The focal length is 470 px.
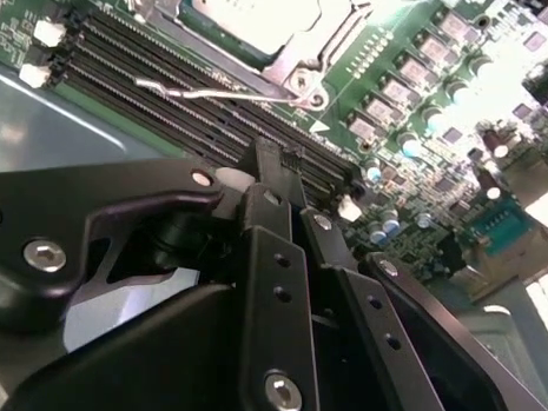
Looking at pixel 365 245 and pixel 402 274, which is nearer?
pixel 402 274

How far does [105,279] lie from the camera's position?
3.78 inches

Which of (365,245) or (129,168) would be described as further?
(365,245)

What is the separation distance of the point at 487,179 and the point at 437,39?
7.2 centimetres

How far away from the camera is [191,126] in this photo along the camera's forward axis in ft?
0.68

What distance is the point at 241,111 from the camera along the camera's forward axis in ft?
0.66

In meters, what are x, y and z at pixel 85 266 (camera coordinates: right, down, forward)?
(-0.030, 0.010, 0.072)

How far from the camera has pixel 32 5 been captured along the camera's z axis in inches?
7.05

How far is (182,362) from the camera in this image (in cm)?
7.0

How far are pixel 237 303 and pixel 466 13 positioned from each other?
0.502ft

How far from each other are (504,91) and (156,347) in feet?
0.60

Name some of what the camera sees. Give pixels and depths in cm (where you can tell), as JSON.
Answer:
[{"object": "cpu cover", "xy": [297, 72], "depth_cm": 18.8}, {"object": "thin wire locking lever", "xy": [183, 92]}]

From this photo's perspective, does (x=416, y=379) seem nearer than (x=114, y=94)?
Yes

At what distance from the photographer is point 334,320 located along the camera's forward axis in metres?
0.10

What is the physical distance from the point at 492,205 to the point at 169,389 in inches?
8.08

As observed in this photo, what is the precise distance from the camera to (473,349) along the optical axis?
103 mm

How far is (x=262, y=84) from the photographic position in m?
0.20

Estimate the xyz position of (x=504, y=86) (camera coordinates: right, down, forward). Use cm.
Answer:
(9.3, -4.9, 19.5)
